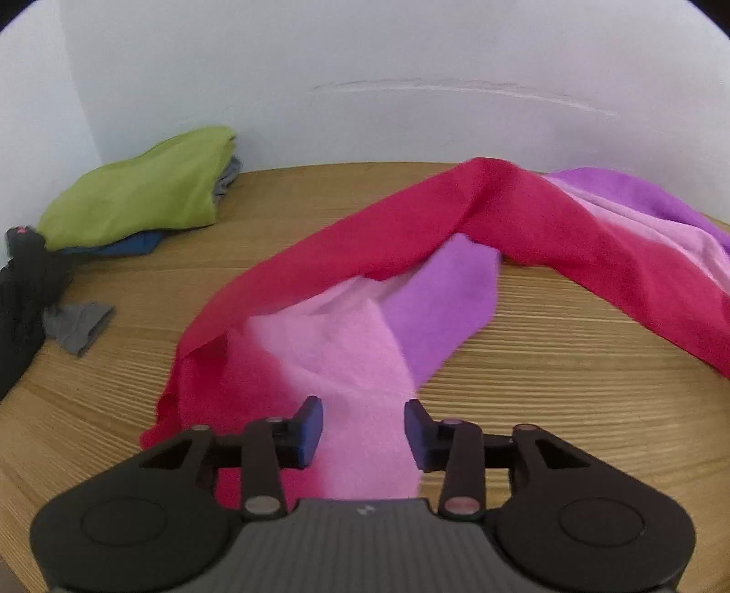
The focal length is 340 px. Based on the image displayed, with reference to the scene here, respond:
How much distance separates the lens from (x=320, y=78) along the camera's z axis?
0.47 m

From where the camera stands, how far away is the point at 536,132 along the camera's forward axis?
1.509 feet

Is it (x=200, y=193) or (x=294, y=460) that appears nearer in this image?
(x=294, y=460)

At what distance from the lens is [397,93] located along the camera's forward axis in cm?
47.2

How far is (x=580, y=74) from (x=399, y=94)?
30.5cm

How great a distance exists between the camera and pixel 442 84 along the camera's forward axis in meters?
0.45

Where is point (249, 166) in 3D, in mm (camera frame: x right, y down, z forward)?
(-233, -280, 598)

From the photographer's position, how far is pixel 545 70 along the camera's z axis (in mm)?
375

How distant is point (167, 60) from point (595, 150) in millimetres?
798

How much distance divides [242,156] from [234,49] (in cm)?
21.8

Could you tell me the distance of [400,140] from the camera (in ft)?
1.74

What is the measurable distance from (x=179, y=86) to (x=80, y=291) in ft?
1.37

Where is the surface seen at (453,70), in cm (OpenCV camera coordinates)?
(13.5, -37.4, 42.4)

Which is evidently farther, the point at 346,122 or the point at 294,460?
the point at 346,122

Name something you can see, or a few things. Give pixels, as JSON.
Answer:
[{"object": "dark garment", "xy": [23, 292]}, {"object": "wooden table", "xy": [548, 379]}]

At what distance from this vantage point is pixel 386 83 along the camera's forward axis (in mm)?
463

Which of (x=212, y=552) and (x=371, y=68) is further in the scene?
(x=371, y=68)

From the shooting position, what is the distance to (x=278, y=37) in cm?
41.1
